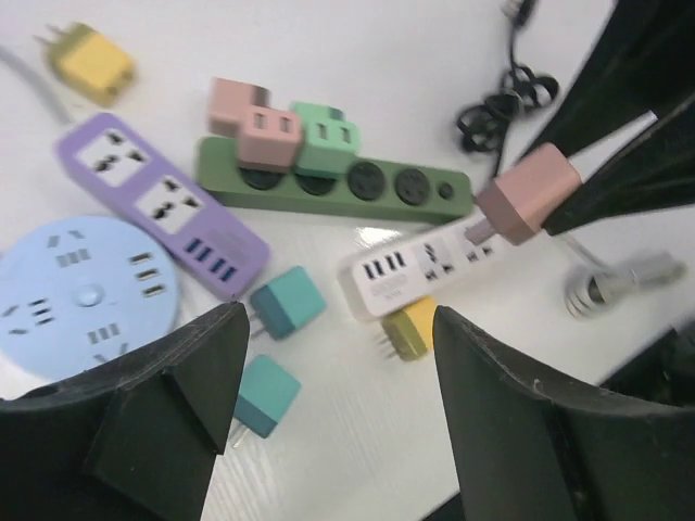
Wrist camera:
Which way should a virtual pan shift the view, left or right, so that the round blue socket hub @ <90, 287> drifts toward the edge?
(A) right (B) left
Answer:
A
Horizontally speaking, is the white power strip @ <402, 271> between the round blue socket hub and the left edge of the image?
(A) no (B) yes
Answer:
A
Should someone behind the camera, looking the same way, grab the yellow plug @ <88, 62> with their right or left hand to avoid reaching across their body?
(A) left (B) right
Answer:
A
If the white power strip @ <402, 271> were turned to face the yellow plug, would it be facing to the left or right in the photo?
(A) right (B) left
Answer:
B
